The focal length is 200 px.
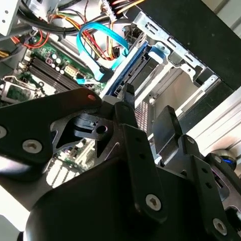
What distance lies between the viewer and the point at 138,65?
0.712ft

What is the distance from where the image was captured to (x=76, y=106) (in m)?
0.10

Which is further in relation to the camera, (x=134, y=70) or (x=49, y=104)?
(x=134, y=70)

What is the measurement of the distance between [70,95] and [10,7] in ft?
0.51

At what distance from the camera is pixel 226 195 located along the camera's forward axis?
99 millimetres

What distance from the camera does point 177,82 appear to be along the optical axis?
1.145 ft

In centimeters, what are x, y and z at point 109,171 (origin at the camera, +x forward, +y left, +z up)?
(7.6, 0.4, -1.9)

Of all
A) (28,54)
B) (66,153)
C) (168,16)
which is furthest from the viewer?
(66,153)

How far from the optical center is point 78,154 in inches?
19.44

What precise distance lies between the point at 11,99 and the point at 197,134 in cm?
40.3

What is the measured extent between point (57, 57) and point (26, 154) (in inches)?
13.32

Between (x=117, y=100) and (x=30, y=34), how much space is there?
294 mm

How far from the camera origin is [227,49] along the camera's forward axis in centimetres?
17.5

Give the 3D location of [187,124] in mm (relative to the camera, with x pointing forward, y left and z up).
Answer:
(222, -77, -4)

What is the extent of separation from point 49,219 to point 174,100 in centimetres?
27.9

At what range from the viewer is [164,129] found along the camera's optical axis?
0.14 m

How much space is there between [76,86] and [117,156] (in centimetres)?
32.3

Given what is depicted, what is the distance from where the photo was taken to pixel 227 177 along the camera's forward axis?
102 mm

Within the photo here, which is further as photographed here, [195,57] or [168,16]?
[195,57]

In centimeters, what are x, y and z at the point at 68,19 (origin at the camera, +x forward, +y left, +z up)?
(29.0, 7.4, 14.6)

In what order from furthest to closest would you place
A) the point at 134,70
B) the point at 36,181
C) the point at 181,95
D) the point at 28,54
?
the point at 28,54
the point at 181,95
the point at 134,70
the point at 36,181

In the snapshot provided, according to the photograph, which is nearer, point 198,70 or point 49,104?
point 49,104

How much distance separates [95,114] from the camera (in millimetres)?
106
